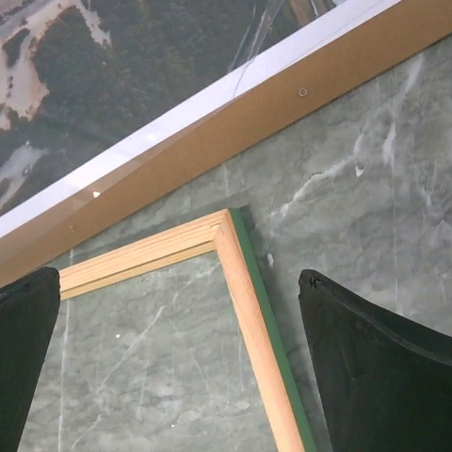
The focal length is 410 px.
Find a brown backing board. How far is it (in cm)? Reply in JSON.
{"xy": [411, 25], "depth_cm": 20.8}
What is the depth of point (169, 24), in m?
0.268
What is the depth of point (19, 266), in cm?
33.5
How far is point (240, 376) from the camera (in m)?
0.261
